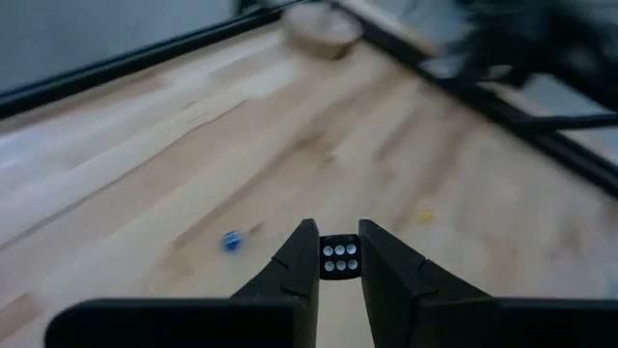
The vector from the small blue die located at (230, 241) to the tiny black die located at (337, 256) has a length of 229 mm.
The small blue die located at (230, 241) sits 307 mm from the camera.
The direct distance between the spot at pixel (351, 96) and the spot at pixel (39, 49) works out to 1834 mm.
